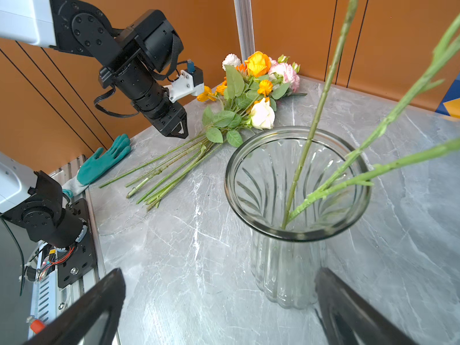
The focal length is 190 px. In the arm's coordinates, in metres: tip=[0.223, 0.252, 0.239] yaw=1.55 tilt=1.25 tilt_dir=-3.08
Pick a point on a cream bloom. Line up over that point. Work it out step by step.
Cream bloom: at (261, 114)
Going straight down, the gripper lands at: (260, 337)
Error right in the picture: about 0.059 m
Error up in the picture: about 0.388 m
Picture right, in the arm's axes = (cos(yaw), sin(yaw)) = (cos(1.55), sin(1.55)) = (0.021, 1.000)
Picture up, in the arm's axes = (-sin(yaw), cos(yaw)) = (-1.000, 0.021)
Move = error right * picture right + error up * picture up = 0.059 * (0.021, 1.000) + 0.388 * (-1.000, 0.021) = (-0.387, 0.067) m
New position = tip + move = (0.223, 0.252) + (-0.387, 0.067) = (-0.164, 0.319) m
Distance to move = sqrt((-0.387)^2 + 0.067^2) = 0.393 m
Lined up before moving (within 0.02 m)? 0.393 >= 0.02, so no
